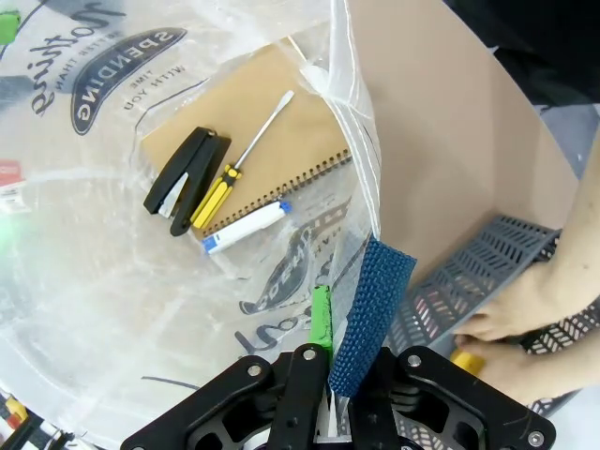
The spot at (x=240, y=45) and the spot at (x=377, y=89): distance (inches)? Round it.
6
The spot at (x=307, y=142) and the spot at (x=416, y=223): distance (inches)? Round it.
6
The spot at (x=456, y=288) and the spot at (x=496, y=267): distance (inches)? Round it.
2
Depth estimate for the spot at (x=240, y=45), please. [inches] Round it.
13
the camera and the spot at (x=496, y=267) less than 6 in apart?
no
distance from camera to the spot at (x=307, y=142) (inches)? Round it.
12
